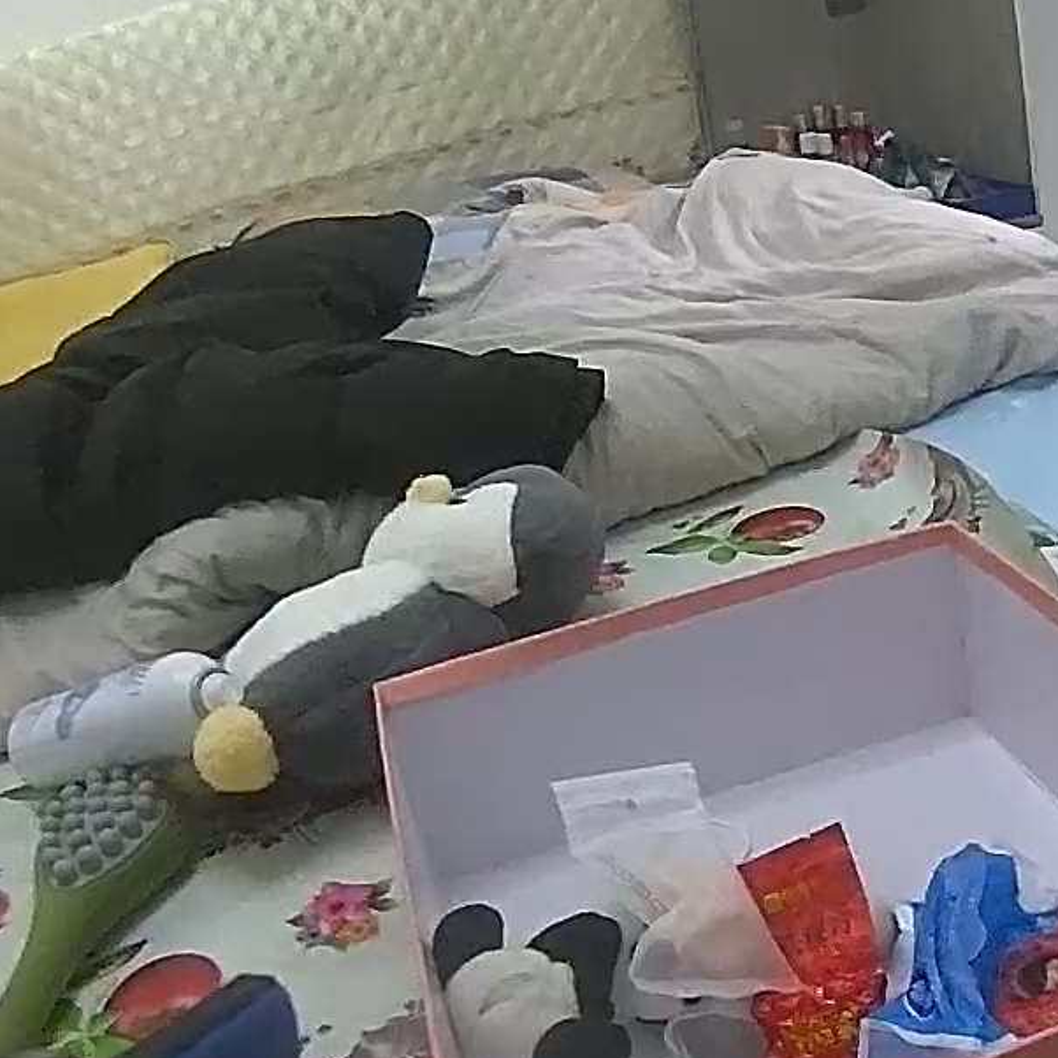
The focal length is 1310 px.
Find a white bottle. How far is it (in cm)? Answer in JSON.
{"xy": [141, 714], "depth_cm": 69.7}
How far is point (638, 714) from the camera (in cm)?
66.1
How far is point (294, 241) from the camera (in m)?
1.191
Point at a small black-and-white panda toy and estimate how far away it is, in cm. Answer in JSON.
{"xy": [531, 1016], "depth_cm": 48.2}
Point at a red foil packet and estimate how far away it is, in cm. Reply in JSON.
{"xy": [814, 905], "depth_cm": 51.5}
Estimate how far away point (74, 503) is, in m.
0.923
